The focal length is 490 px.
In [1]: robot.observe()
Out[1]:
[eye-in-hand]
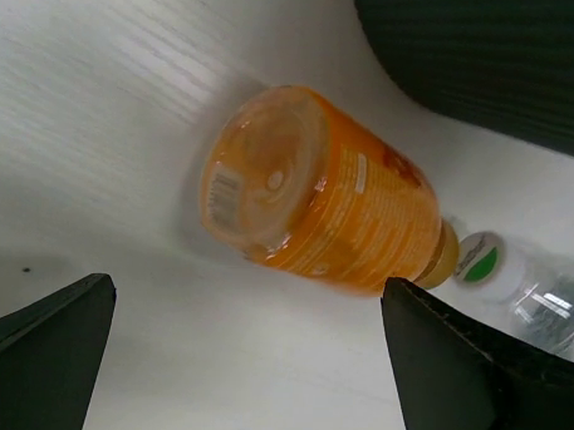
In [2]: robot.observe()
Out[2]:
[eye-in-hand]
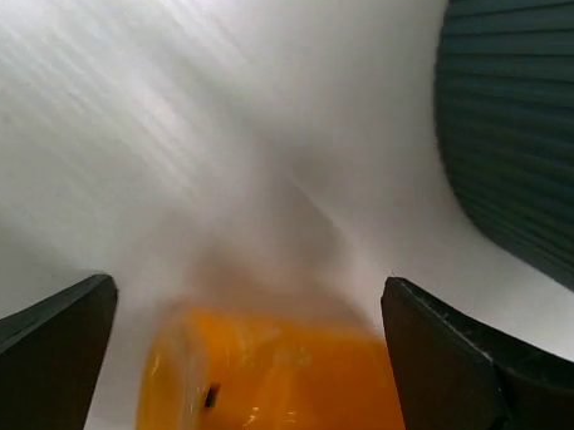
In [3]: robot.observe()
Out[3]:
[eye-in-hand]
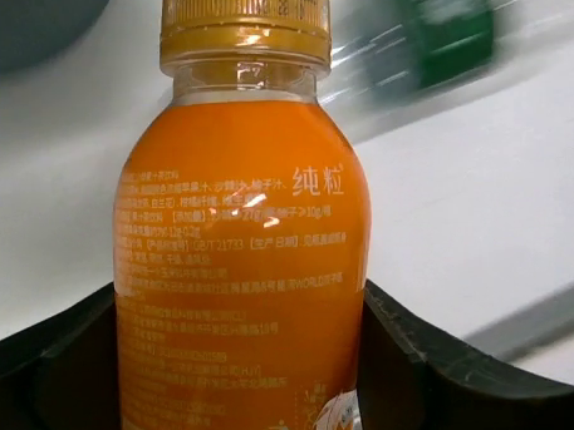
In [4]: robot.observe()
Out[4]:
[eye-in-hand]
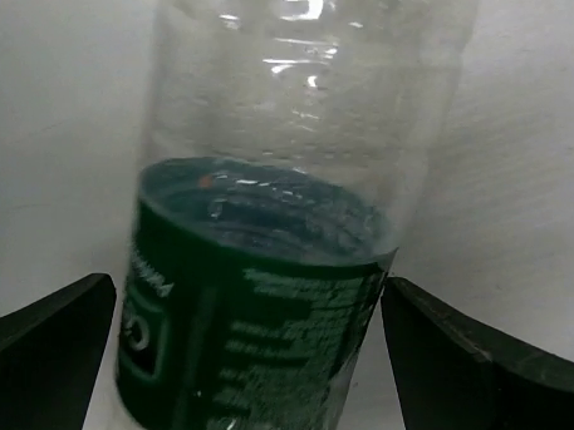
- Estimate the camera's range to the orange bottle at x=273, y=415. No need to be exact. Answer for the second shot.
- It's about 4 inches away.
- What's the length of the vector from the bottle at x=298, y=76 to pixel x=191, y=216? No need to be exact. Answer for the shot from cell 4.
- About 2 inches.
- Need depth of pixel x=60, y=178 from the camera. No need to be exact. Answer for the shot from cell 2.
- Depth: 5 inches.
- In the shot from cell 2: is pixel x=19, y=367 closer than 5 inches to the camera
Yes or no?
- Yes
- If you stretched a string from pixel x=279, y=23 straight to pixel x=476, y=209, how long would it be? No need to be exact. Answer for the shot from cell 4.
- About 3 inches apart.
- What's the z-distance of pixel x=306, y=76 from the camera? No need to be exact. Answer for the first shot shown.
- Estimated at 8 inches.
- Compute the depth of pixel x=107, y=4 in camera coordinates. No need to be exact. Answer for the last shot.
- It's roughly 5 inches from the lens.
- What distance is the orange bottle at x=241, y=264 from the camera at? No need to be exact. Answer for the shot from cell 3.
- It's roughly 4 inches from the lens.
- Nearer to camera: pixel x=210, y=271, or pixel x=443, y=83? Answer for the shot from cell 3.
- Pixel x=210, y=271, it seems.
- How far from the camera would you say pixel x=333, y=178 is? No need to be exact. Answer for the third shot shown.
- 4 inches from the camera.
